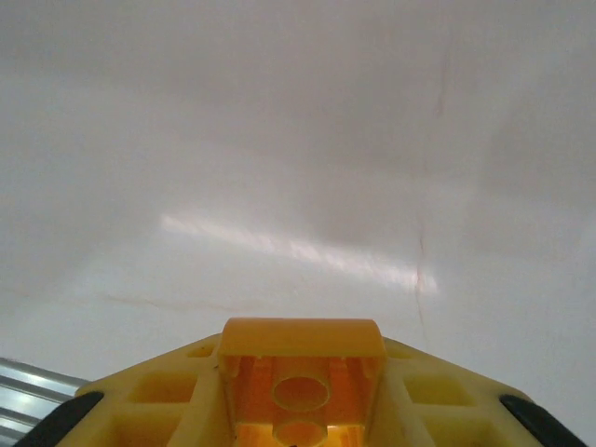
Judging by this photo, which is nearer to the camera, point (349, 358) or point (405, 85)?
point (349, 358)

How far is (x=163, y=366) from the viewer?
73 millimetres

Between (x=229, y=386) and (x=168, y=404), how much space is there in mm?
14

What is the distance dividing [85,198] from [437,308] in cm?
18.3

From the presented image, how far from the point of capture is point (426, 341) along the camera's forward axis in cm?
17.8

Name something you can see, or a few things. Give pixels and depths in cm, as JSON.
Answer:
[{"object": "lone lego", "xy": [300, 391], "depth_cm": 7.9}]

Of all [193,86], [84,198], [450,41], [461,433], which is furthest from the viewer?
[84,198]

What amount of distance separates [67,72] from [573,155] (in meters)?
0.22

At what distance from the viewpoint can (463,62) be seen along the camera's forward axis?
138mm

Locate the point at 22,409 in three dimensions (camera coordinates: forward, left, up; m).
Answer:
(0.251, 0.189, -0.129)

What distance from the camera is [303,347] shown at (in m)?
0.07

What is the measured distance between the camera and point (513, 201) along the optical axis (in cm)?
15.0

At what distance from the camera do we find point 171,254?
0.617ft

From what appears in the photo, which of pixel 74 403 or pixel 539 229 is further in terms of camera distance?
pixel 539 229

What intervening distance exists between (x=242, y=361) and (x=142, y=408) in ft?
0.08

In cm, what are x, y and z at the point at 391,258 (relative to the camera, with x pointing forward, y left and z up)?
(16.8, -4.4, -1.6)

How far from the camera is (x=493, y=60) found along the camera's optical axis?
0.445ft

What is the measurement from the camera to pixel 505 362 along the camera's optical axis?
174 mm
